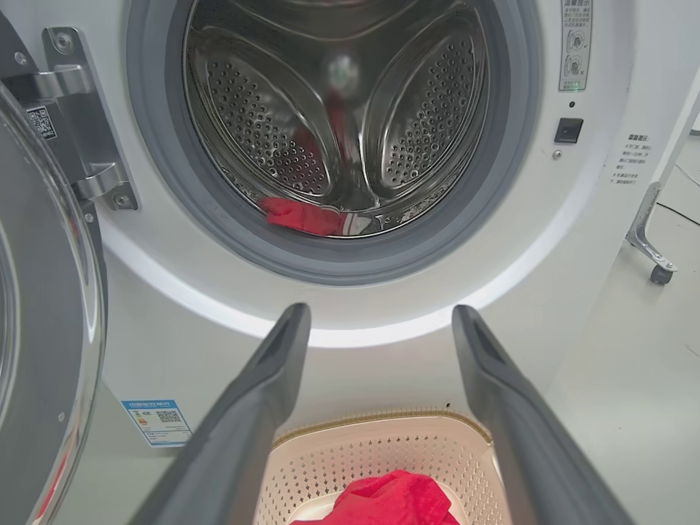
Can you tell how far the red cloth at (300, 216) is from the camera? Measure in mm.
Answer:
Its depth is about 390 millimeters.
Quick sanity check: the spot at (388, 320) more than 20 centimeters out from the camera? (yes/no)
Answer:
yes
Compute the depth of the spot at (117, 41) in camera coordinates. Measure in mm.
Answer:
Estimated at 252 millimeters.
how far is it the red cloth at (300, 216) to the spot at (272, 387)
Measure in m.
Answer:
0.323 meters or so.
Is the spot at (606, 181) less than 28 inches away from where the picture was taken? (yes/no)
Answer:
yes
